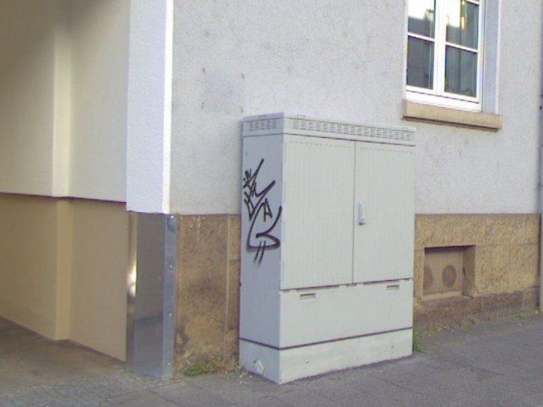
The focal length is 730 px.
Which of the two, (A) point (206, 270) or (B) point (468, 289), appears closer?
(A) point (206, 270)

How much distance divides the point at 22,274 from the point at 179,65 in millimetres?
3060

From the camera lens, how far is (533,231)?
26.1 ft

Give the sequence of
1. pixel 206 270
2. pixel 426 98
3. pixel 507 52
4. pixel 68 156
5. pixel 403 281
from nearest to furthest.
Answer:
pixel 206 270, pixel 403 281, pixel 68 156, pixel 426 98, pixel 507 52

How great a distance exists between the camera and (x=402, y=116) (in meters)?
6.64

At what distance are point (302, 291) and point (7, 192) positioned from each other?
372 cm

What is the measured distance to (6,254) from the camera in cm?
755

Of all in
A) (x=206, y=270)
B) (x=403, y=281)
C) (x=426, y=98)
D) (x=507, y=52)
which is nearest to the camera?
(x=206, y=270)

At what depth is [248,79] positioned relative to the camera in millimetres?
5573

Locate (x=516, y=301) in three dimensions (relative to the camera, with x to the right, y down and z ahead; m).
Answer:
(2.68, 1.04, 7.79)

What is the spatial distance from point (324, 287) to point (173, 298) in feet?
3.55

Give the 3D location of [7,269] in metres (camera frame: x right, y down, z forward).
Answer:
(-2.58, 0.63, 7.53)

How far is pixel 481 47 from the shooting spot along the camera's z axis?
7636 mm

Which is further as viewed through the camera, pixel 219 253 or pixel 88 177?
pixel 88 177

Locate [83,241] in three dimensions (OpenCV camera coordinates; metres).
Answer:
(-1.57, 0.31, 6.40)

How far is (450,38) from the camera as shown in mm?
7301

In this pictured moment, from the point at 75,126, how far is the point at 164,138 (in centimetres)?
146

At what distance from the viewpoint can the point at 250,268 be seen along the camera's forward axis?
17.9ft

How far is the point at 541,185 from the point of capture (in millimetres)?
8051

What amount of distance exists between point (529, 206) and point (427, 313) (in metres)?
2.00

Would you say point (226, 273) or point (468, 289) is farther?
point (468, 289)

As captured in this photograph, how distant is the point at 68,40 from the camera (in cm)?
643

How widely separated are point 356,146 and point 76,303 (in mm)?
2792
